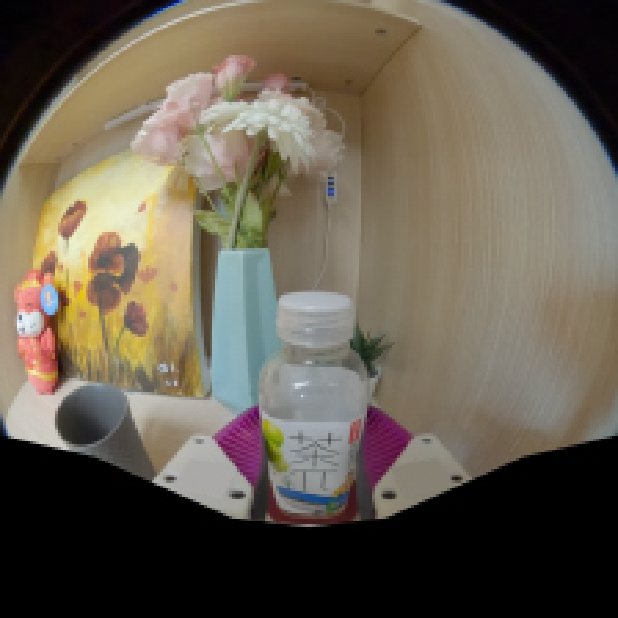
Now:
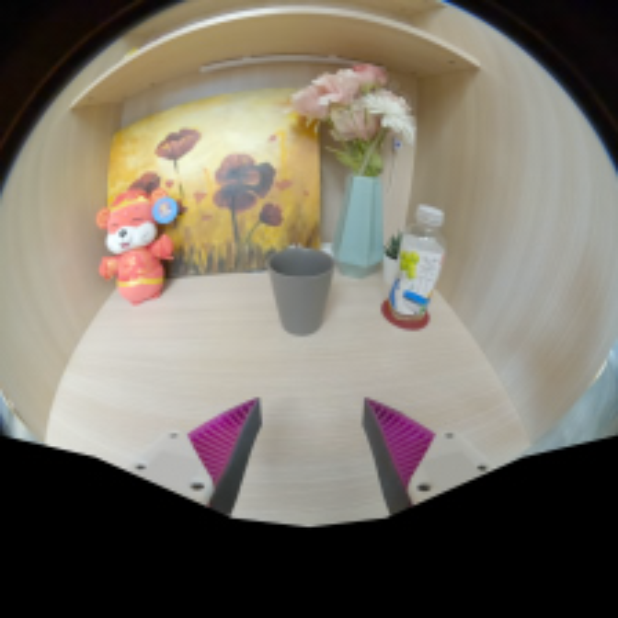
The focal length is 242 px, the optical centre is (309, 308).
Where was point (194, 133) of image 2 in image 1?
[83, 207]
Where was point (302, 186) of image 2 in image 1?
[169, 276]
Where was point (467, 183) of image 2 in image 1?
[442, 226]
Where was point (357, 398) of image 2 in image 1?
out of view
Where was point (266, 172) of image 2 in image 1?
[131, 257]
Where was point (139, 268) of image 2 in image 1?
[33, 359]
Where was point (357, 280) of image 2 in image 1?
hidden
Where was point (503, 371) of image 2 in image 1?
out of view
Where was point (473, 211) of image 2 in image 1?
[459, 286]
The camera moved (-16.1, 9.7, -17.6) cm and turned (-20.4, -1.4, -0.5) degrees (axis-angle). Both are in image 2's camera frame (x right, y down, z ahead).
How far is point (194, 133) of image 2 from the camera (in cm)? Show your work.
Same point in image 1: (83, 207)
Lens distortion: too large to triangulate
Depth ≈ 34.4 cm
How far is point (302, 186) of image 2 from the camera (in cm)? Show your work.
Same point in image 1: (169, 276)
Lens distortion: too large to triangulate
Depth ≈ 42.2 cm
